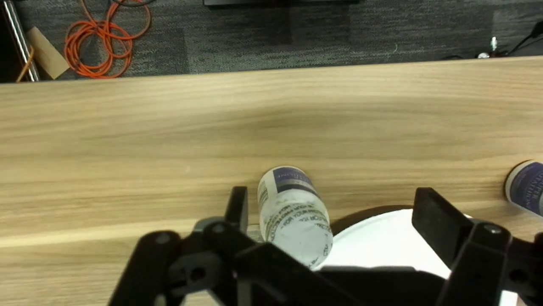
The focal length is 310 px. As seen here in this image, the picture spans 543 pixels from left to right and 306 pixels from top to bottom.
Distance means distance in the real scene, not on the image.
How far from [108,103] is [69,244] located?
4.97 inches

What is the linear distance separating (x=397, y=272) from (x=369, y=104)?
17.7 centimetres

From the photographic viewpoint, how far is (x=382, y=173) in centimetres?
26.7

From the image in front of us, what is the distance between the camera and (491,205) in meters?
0.28

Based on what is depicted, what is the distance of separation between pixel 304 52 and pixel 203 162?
3.836 feet

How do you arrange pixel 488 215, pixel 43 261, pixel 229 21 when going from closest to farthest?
pixel 43 261 < pixel 488 215 < pixel 229 21

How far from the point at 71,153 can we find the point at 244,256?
21.5 centimetres

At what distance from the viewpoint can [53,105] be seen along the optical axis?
233mm

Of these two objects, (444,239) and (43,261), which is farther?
(43,261)

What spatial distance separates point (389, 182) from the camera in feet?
0.88

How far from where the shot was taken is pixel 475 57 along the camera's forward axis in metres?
1.38

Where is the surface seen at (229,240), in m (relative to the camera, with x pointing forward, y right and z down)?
(0.107, -0.015, 0.030)

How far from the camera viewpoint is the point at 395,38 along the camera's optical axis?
1332 millimetres

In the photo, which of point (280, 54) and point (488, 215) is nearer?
point (488, 215)

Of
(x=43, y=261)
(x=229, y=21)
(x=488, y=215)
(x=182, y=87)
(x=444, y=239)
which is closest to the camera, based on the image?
(x=444, y=239)

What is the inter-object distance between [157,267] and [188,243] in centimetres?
2.1

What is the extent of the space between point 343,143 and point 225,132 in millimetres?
97

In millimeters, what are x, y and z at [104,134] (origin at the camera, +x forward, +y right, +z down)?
(241, -131, -16)

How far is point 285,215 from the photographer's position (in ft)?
0.59

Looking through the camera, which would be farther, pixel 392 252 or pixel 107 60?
pixel 107 60

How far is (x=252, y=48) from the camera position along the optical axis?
1.30 meters

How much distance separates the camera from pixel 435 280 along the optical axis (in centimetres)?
9.1

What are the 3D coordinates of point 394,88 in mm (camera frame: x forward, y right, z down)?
(248, 97, -53)
